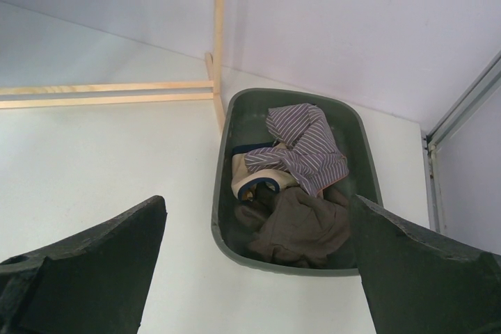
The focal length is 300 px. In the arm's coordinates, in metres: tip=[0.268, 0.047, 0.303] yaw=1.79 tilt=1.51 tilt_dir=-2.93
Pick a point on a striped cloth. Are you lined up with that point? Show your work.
Striped cloth: pixel (312, 159)
Spot straight below the gripper: (233, 310)
Error right in the image ≈ 0.107 m
Error up in the image ≈ 0.198 m
Image right, in the arm's axes = (cos(yaw), sin(yaw)) = (cos(1.79), sin(1.79)) = (-0.217, 0.976)
Image up, in the arm's axes = (-sin(yaw), cos(yaw)) = (-0.976, -0.217)
Move = error right × image right + error up × image up = 0.107 × (-0.217, 0.976) + 0.198 × (-0.976, -0.217) = (-0.216, 0.061) m
New position = tip + move = (0.268, 0.047) + (-0.216, 0.061) = (0.052, 0.108) m
Distance to move = √((-0.216)² + 0.061²) = 0.224 m
Lined up (within 0.02 m)? 0.224 ≥ 0.02, so no
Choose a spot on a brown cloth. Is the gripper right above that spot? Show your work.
Brown cloth: pixel (299, 222)
Spot straight below the gripper: (233, 310)
Error right in the image ≈ 0.085 m
Error up in the image ≈ 0.104 m
Image right, in the arm's axes = (cos(yaw), sin(yaw)) = (cos(1.79), sin(1.79)) = (-0.217, 0.976)
Image up, in the arm's axes = (-sin(yaw), cos(yaw)) = (-0.976, -0.217)
Move = error right × image right + error up × image up = 0.085 × (-0.217, 0.976) + 0.104 × (-0.976, -0.217) = (-0.120, 0.060) m
New position = tip + move = (0.268, 0.047) + (-0.120, 0.060) = (0.148, 0.107) m
Distance to move = √((-0.120)² + 0.060²) = 0.134 m
Lined up (within 0.02 m)? 0.134 ≥ 0.02, so no
